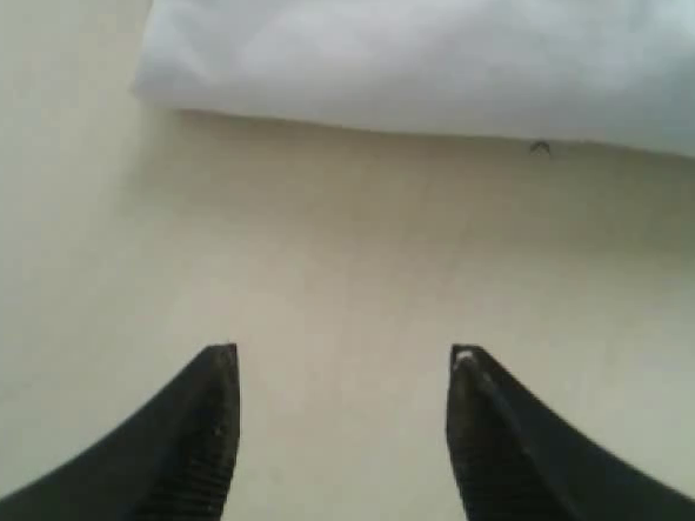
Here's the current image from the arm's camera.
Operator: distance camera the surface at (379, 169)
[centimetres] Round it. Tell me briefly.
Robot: The camera sees the surface at (379, 169) at a depth of 19 centimetres.
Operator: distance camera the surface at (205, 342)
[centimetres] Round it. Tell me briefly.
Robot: The camera sees the surface at (205, 342) at a depth of 20 centimetres.
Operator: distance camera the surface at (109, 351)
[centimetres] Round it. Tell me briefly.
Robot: The camera sees the surface at (109, 351) at a depth of 20 centimetres.
